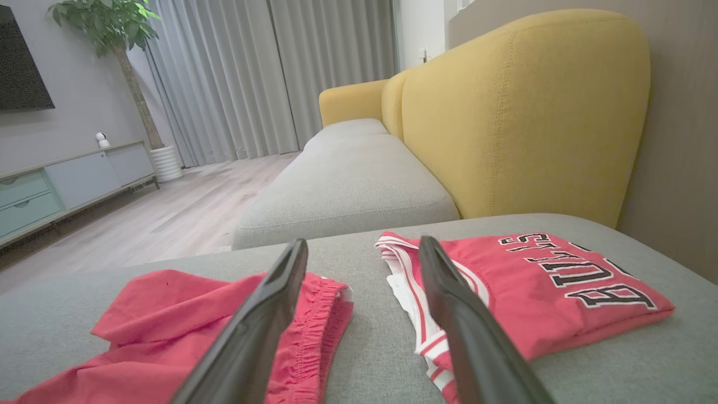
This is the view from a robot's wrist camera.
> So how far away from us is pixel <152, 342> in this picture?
Around 243mm
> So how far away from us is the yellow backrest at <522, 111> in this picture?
Around 479mm
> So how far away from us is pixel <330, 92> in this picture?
Around 2729mm
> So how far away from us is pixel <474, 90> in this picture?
Around 545mm
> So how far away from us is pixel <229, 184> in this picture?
Around 2534mm
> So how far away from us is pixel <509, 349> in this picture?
Around 63mm
